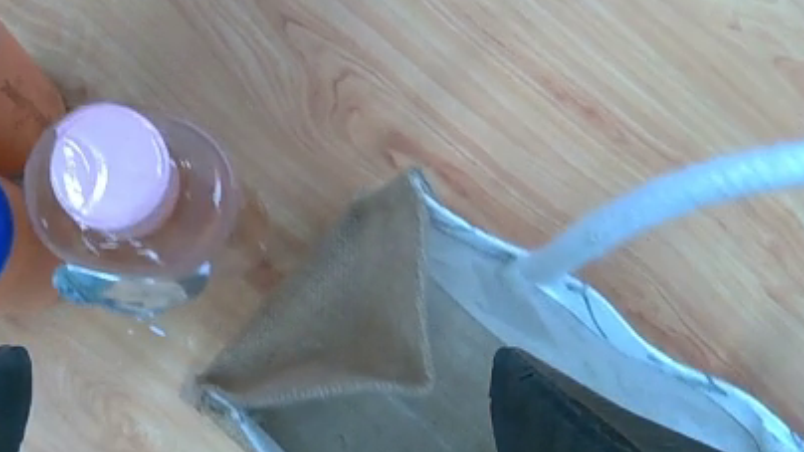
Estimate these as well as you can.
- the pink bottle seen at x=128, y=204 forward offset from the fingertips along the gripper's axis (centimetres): 5
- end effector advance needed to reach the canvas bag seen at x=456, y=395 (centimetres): 12
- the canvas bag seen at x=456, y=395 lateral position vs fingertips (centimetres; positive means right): 9
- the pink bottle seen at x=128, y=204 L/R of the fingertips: left
